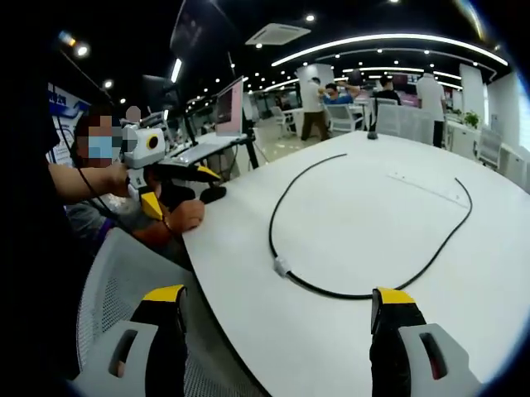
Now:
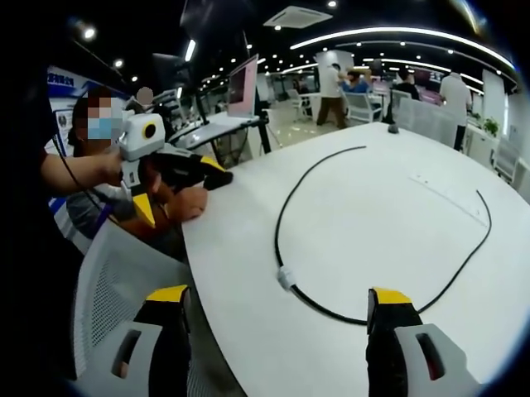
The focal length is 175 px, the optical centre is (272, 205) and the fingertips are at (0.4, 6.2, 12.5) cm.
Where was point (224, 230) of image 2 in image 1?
[222, 236]
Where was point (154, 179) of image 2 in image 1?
[155, 188]
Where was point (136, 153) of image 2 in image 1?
[141, 161]
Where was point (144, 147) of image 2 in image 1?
[148, 157]
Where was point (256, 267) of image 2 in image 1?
[255, 265]
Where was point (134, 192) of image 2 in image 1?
[142, 191]
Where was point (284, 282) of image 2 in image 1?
[280, 270]
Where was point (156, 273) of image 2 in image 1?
[162, 276]
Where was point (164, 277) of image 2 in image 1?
[170, 280]
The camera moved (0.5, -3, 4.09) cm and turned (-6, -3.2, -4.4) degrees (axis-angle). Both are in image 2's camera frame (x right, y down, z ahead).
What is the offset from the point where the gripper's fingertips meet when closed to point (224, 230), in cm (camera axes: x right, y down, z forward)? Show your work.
In image 1: (222, 236)
Lens distortion: small
Without the rotation = (222, 236) rotated by (6, 3.2, 4.4) degrees = (231, 214)
Disparity in y = 214 - 230 = -16 px
Pixels from centre = 214 - 205 = 9 px
Depth = (focal length * move down - pixels from centre * move ahead) / disparity = (175 * (-3) - 9 * 4.09) / (-16) = (-525 - 36.81) / (-16) = -561.81 / (-16) = 35.1 cm
Right of the camera: about -10.1 cm
Down from the camera: about 5.2 cm
Offset = (right, down, depth) - fingertips = (-10.1, 5.2, 35.1) - (0.4, 6.2, 12.5) = (-10.5, -1.0, 22.6) cm
Is that point where the fingertips would close? no
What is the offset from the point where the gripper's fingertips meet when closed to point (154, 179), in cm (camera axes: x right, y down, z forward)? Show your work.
In image 1: (155, 188)
Lens distortion: too large to triangulate
Estimated depth: about 24.8 cm
Right of the camera: about -20.2 cm
Down from the camera: about -4.4 cm
Offset = (right, down, depth) - fingertips = (-20.2, -4.4, 24.8) - (0.4, 6.2, 12.5) = (-20.6, -10.6, 12.3) cm
Is that point where the fingertips would close? no
